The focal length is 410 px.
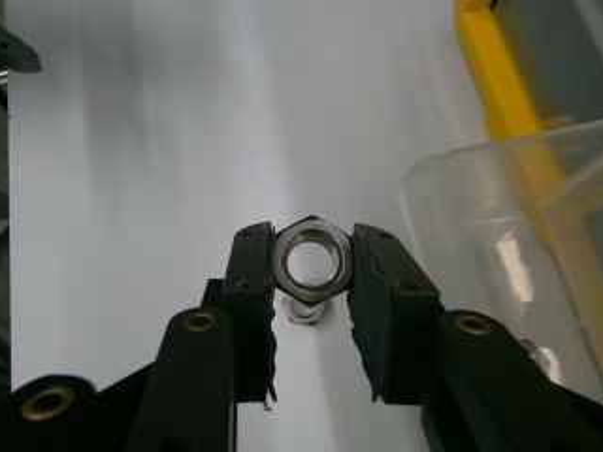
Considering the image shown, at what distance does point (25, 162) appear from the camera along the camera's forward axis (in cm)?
26.1

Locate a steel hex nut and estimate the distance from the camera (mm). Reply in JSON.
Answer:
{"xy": [311, 258], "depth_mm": 234}

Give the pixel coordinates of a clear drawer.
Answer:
(532, 245)

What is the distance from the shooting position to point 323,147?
255 millimetres

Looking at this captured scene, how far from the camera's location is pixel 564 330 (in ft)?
0.712

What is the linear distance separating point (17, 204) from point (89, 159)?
0.178 ft

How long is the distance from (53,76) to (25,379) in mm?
207

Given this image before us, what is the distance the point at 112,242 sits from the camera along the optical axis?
0.242 m

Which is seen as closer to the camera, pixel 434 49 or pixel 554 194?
pixel 554 194

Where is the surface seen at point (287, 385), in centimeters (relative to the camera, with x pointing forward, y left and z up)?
(21.4, 0.8, -8.3)

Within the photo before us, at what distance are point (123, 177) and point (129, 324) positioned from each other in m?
0.093

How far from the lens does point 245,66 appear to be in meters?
0.277

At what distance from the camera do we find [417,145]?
9.94 inches

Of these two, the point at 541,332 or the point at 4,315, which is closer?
the point at 541,332

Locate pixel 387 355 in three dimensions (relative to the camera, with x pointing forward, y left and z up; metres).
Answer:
(0.076, -0.015, -0.024)

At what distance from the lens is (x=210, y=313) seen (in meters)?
0.068

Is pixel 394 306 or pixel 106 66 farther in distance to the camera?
pixel 106 66

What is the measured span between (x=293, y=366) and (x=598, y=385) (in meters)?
0.148

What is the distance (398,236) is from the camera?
23.6cm
